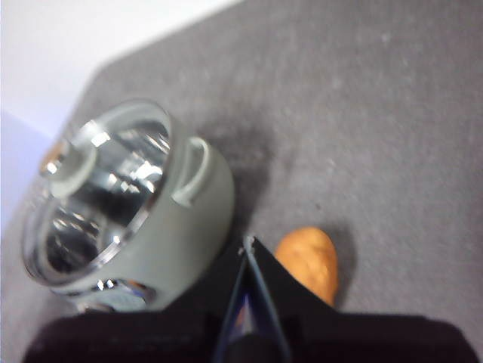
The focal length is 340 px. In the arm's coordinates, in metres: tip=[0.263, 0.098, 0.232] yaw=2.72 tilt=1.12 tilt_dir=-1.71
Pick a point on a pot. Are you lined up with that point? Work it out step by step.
Pot: pixel (144, 219)
Going straight down, the gripper lands at: (377, 359)
Gap right in the picture ≈ -0.160 m
Gap up in the picture ≈ 0.108 m
Picture right, in the arm's axes = (cos(yaw), sin(yaw)) = (cos(2.72), sin(2.72)) = (-0.912, 0.409)
Picture up, in the arm's axes = (-sin(yaw), cos(yaw)) = (-0.409, -0.912)
Move = gap right * picture right + gap up * picture up = -0.160 * (-0.912, 0.409) + 0.108 * (-0.409, -0.912) = (0.102, -0.164) m
Goal = tip + move = (0.263, 0.098) + (0.102, -0.164) = (0.365, -0.066) m
Distance to move = sqrt(0.102^2 + (-0.164)^2) = 0.193 m
Lined up (within 0.02 m)? 0.193 >= 0.02, so no
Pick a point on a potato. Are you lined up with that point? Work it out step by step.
Potato: pixel (309, 261)
Going straight down, the gripper lands at: (377, 359)
Gap right in the picture ≈ -0.030 m
Gap up in the picture ≈ 0.071 m
Picture right, in the arm's axes = (cos(yaw), sin(yaw)) = (cos(2.72), sin(2.72)) = (-0.912, 0.409)
Picture up, in the arm's axes = (-sin(yaw), cos(yaw)) = (-0.409, -0.912)
Move = gap right * picture right + gap up * picture up = -0.030 * (-0.912, 0.409) + 0.071 * (-0.409, -0.912) = (-0.002, -0.077) m
Goal = tip + move = (0.263, 0.098) + (-0.002, -0.077) = (0.261, 0.021) m
Distance to move = sqrt((-0.002)^2 + (-0.077)^2) = 0.077 m
Lined up (within 0.02 m)? 0.077 >= 0.02, so no
